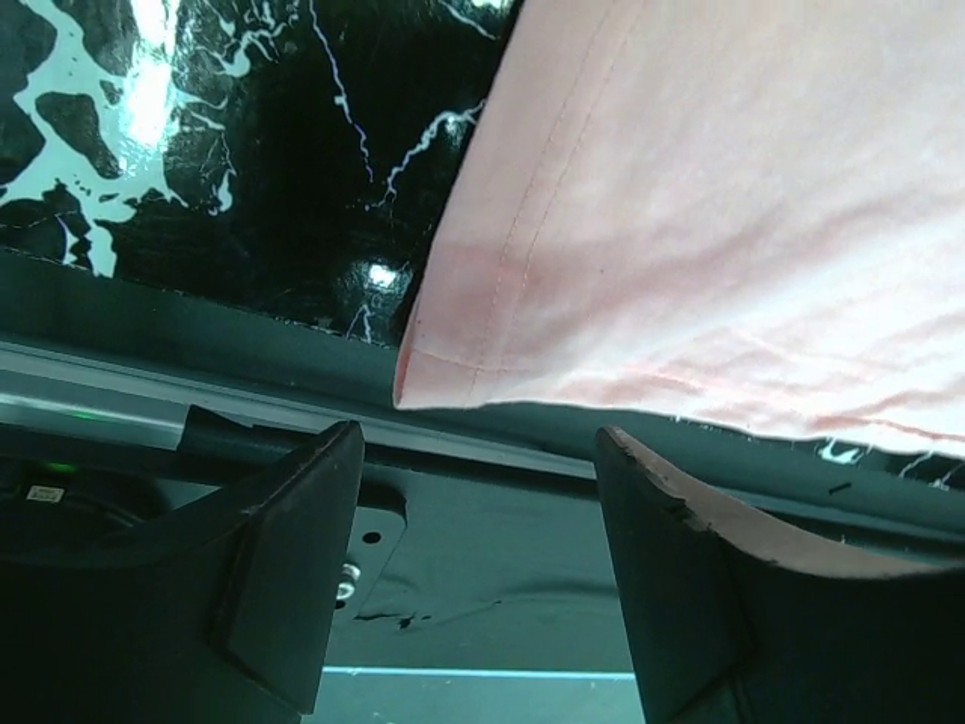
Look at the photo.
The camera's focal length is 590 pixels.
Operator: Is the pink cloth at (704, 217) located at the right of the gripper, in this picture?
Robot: yes
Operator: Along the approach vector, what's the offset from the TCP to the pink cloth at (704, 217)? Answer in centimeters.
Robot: 4.9 cm
